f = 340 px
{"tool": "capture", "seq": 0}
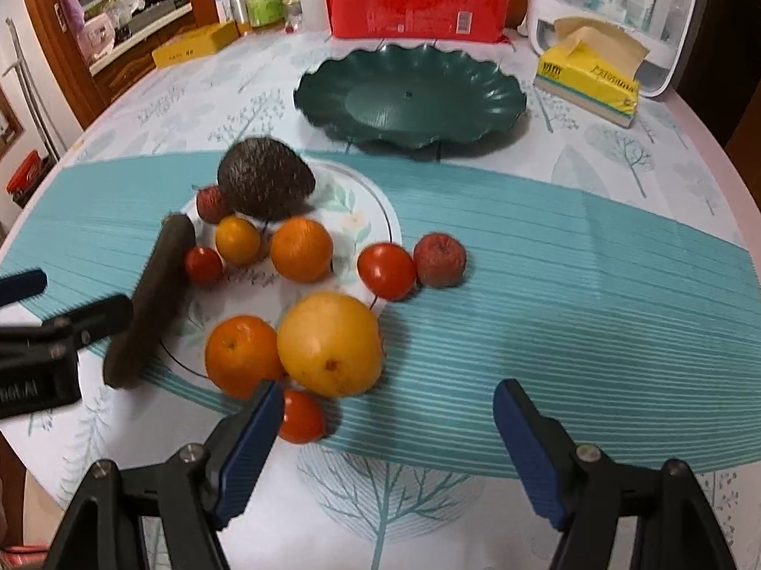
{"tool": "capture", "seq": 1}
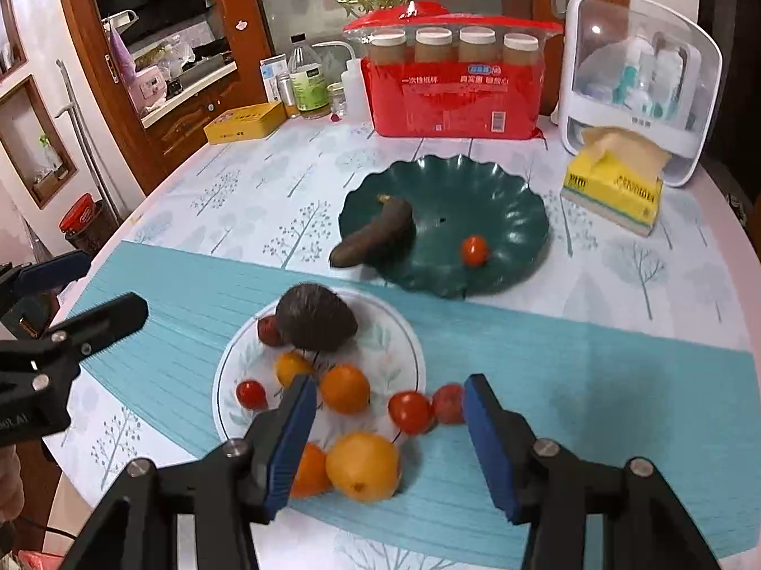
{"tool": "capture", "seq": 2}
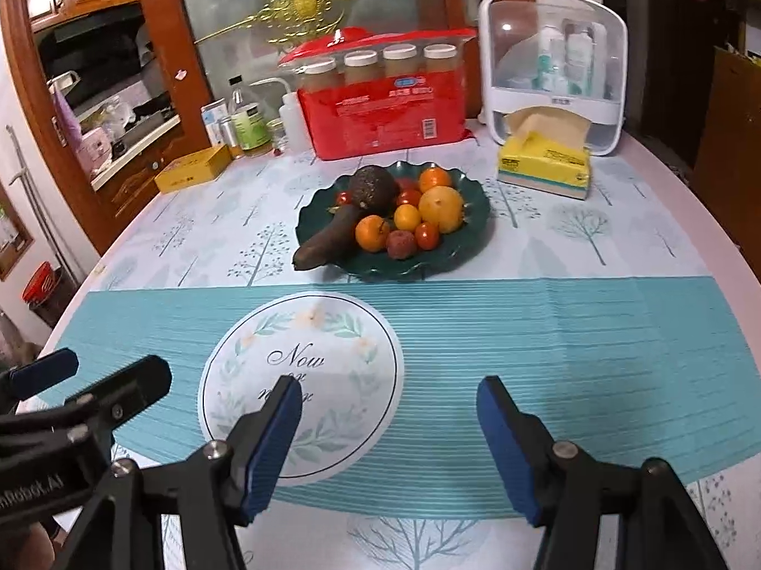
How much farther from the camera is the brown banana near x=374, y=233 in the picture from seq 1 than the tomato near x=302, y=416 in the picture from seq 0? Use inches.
7.0 inches.
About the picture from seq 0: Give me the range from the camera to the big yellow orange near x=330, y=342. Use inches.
Around 5.8 inches.
